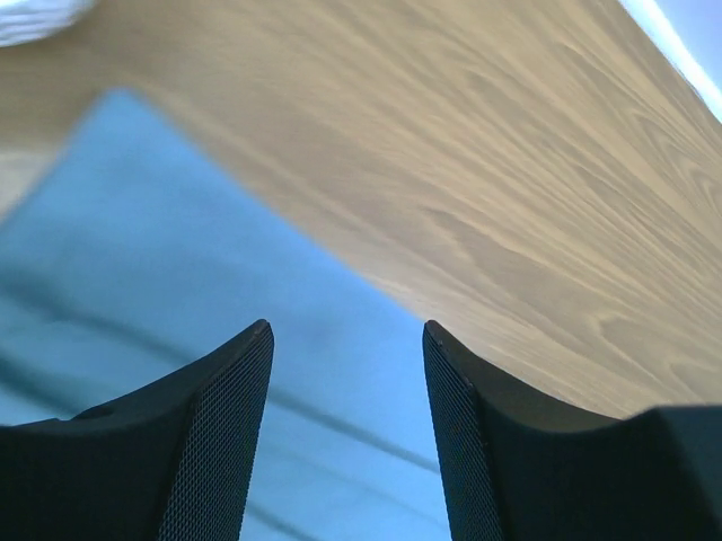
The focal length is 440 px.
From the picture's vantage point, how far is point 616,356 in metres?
0.361

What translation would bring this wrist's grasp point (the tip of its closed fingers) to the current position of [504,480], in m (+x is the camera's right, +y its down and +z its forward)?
(0.027, 0.012, -0.084)

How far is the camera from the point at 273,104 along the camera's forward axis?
0.227 metres

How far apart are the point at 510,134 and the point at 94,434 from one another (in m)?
0.303

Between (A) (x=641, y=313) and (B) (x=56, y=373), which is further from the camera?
(A) (x=641, y=313)

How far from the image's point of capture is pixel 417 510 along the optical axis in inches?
10.94

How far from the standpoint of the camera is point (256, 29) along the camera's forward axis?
0.728ft

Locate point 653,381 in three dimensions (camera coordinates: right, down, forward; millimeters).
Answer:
(256, 93, 387)

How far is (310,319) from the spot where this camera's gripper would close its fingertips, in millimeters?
94

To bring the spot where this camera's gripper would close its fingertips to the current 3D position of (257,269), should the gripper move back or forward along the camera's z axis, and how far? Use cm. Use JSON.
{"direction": "forward", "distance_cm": 7.8}

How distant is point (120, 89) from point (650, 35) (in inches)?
15.86

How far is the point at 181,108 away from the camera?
0.208 meters

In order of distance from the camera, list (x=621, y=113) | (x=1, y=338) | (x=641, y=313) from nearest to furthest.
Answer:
(x=1, y=338) → (x=621, y=113) → (x=641, y=313)

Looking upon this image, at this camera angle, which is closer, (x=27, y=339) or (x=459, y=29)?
(x=27, y=339)

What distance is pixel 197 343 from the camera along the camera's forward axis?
215 mm

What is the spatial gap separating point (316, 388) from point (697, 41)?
1.412 feet

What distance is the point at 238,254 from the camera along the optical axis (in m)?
0.222

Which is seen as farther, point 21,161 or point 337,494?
point 337,494

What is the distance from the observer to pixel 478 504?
3.15 inches

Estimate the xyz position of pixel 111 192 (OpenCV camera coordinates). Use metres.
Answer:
(-0.113, -0.037, 0.196)

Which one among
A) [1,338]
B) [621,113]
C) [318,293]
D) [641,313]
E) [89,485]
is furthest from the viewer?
[641,313]

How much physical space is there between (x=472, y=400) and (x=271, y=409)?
0.170m

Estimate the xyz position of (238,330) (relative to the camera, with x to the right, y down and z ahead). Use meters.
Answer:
(-0.064, 0.028, 0.224)

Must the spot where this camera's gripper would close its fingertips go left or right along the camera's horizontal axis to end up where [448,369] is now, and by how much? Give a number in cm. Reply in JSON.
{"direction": "right", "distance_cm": 2.7}

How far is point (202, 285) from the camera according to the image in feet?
0.705

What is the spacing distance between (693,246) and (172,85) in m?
0.447

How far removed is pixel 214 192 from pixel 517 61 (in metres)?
0.223
